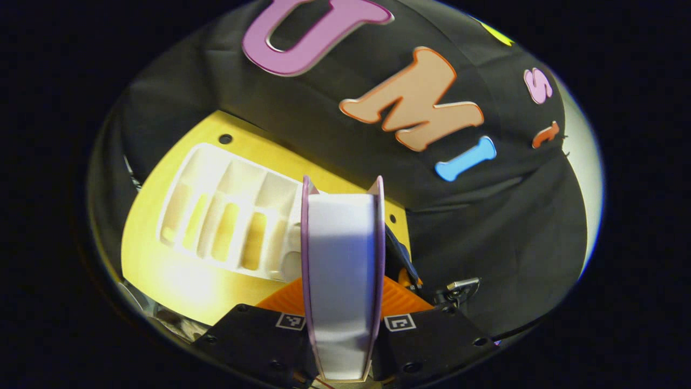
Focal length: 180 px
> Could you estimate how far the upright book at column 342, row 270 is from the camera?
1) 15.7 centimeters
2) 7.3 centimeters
2
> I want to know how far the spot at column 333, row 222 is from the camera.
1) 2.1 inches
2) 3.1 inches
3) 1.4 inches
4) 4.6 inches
2
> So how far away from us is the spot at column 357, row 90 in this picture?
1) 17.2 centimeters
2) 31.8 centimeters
2
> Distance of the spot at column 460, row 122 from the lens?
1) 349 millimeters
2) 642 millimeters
1
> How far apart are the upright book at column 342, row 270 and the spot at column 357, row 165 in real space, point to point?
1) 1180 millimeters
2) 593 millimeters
2
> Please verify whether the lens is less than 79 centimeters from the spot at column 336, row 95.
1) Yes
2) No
1
